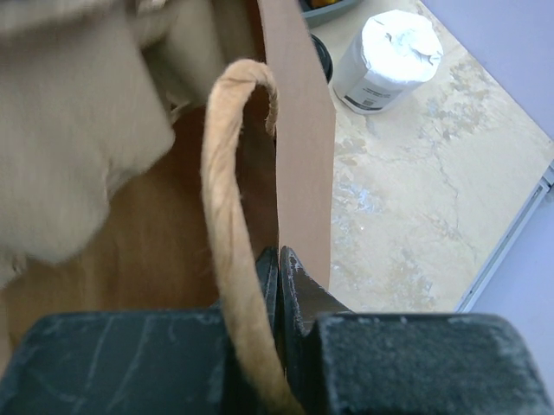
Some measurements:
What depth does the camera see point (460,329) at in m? 0.032
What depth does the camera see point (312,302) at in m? 0.084
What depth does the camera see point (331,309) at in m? 0.080
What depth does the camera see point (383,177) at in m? 0.527
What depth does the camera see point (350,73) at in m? 0.472
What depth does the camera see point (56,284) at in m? 0.200
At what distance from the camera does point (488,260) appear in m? 0.555
